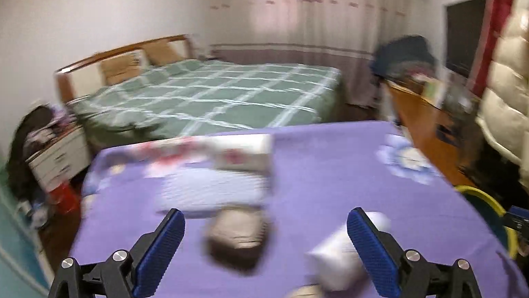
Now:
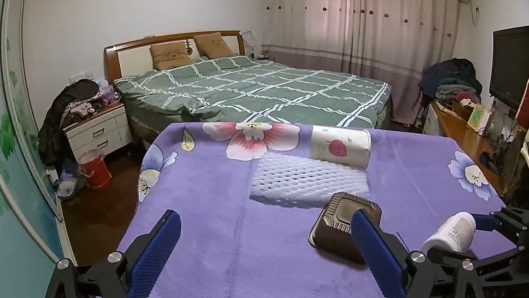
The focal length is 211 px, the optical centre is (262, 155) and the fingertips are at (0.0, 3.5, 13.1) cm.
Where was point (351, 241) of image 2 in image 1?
[232, 251]
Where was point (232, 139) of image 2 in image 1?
[152, 158]
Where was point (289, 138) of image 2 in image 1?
[203, 149]
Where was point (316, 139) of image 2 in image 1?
[217, 150]
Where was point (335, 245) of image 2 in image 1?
[219, 253]
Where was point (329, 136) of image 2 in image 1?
[227, 146]
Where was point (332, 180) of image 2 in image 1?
[228, 189]
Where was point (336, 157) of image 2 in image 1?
[236, 165]
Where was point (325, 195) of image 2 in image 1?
[220, 205]
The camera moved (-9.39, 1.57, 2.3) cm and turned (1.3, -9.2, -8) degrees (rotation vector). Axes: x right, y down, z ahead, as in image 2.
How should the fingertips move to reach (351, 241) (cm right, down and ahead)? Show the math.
Same point in image 1: (232, 251)
Lens distortion: too large to triangulate
Depth by eye: about 16.7 cm
Right of the camera: about 8.0 cm
Down from the camera: about 7.8 cm
From the fingertips = (right, down, depth) - fingertips = (8.0, 7.8, 16.7) - (0.0, 3.5, 13.1) = (8.0, 4.3, 3.6) cm
Would the fingertips close on that exact spot? no
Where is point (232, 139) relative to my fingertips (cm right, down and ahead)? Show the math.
Same point in image 1: (152, 158)
Lens distortion: too large to triangulate
Depth by eye: about 35.5 cm
Right of the camera: about -5.2 cm
Down from the camera: about -2.7 cm
From the fingertips = (right, down, depth) - fingertips = (-5.2, -2.7, 35.5) - (0.0, 3.5, 13.1) = (-5.2, -6.2, 22.4) cm
Would the fingertips close on that exact spot? no
